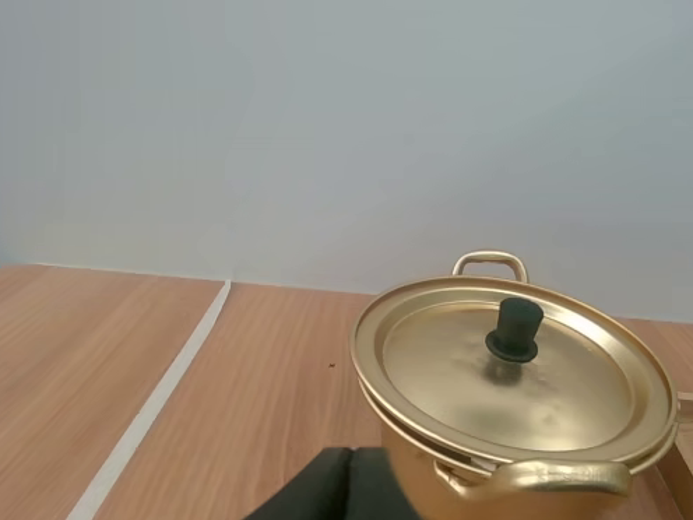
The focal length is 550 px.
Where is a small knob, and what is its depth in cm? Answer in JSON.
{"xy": [510, 341], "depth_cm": 27.9}
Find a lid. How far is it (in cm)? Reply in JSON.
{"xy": [507, 371], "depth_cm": 27.4}
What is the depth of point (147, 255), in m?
0.488
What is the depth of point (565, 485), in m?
0.194
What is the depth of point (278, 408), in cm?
35.2
